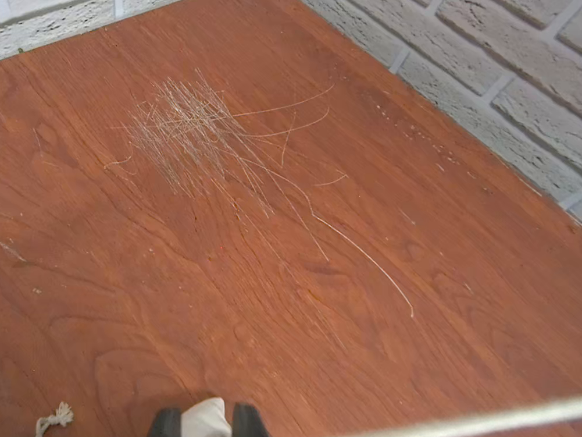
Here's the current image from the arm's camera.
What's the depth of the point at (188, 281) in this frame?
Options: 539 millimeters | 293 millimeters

293 millimeters

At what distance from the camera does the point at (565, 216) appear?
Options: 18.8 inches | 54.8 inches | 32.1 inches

18.8 inches

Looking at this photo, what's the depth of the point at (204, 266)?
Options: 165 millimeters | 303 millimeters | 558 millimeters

303 millimeters

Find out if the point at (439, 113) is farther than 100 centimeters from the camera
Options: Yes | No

No

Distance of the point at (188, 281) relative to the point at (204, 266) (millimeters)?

17 millimeters

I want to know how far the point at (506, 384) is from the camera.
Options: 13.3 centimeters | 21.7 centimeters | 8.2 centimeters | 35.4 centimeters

35.4 centimeters

